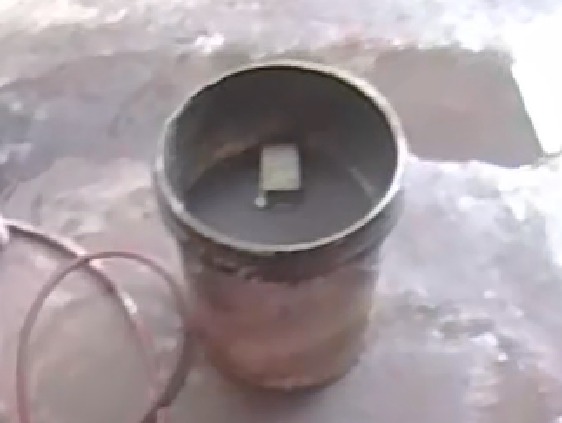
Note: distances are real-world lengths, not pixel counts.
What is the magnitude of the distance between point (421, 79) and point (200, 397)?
61.4 cm

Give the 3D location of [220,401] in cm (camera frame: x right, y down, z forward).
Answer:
(-8.4, 26.0, 147.1)

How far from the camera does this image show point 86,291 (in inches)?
60.37

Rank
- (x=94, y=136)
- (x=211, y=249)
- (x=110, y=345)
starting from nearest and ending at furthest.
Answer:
(x=211, y=249), (x=110, y=345), (x=94, y=136)

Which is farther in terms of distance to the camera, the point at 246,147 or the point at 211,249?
the point at 246,147

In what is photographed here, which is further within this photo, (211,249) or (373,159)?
(373,159)

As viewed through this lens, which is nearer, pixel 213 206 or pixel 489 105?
pixel 213 206

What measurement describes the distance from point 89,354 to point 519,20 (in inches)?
37.67

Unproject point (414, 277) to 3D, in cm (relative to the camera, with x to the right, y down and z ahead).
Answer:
(19.0, 9.4, 155.7)

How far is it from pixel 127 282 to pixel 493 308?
1.702ft

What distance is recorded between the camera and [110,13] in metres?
1.845

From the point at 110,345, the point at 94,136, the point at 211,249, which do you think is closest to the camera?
the point at 211,249

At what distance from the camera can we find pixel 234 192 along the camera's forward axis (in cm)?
140.2

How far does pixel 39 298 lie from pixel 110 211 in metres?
0.185

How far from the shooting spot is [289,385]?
1433 millimetres

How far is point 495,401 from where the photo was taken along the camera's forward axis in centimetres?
146.4

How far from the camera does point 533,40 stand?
1.939 meters

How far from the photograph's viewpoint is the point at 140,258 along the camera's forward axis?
4.976ft

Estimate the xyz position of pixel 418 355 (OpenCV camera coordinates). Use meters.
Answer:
(0.186, 0.197, 1.493)

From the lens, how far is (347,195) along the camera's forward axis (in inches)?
54.29

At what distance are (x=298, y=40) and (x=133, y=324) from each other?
1.945 ft

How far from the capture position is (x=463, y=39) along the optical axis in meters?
1.797

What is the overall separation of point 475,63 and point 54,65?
70.2cm
